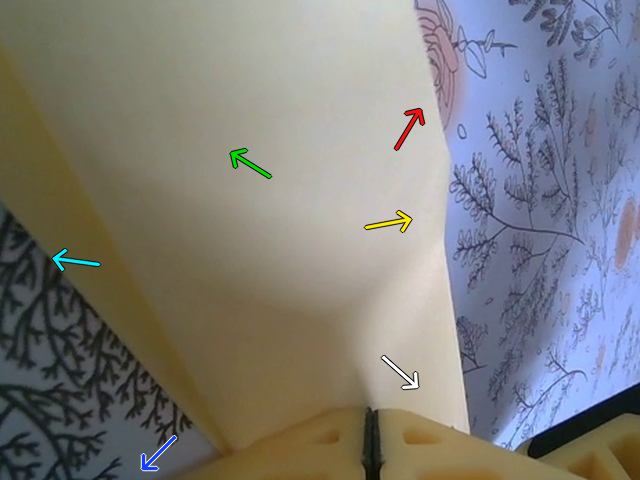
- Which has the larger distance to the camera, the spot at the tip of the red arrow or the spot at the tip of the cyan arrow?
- the spot at the tip of the red arrow
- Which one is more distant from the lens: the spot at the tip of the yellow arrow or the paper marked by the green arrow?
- the spot at the tip of the yellow arrow
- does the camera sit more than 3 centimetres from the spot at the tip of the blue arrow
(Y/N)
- Y
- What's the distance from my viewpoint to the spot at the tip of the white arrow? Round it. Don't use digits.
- eleven centimetres
